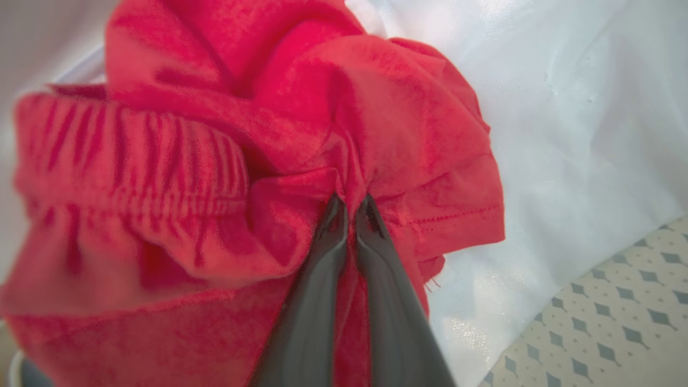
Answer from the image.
As far as I can tell, the point at [529, 195] is 14.9 cm from the camera.
As far as I can tell, the point at [586, 251] is 13.8 cm from the camera.
As far as I can tell, the point at [501, 57] is 13.7 cm from the camera.
As far as I can tell, the point at [499, 15] is 13.4 cm from the camera.
As far as I can tell, the point at [577, 227] is 14.4 cm from the camera.
